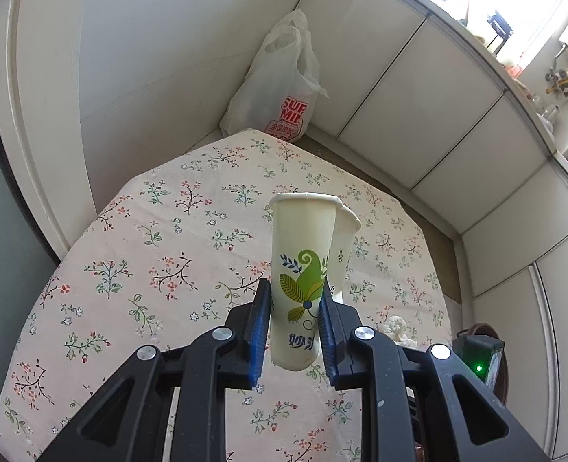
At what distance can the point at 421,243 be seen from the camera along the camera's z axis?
1.643 feet

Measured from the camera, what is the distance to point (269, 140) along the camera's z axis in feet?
1.518

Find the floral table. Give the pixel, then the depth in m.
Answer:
(143, 249), 0.252 m

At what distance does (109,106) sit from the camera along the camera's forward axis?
0.291m

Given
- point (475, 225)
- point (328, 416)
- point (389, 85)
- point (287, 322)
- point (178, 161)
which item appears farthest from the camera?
point (475, 225)

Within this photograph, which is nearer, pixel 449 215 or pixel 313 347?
pixel 313 347

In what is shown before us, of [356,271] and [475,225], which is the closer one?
[356,271]

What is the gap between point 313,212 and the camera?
99mm

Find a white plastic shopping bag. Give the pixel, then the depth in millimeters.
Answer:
(278, 90), 680 millimeters

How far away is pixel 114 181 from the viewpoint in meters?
0.428

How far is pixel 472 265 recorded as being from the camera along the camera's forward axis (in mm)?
899

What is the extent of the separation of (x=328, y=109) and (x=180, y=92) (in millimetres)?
604

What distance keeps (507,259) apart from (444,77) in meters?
0.749

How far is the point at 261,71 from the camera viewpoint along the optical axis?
25.63 inches

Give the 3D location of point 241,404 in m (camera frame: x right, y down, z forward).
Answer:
(-0.045, 0.175, 0.206)

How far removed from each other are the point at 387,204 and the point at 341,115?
20.98 inches

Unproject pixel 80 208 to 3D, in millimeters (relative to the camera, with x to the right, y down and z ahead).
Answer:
(-231, -24, 213)

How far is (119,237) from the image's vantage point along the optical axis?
244mm

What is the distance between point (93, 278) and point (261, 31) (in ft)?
2.453
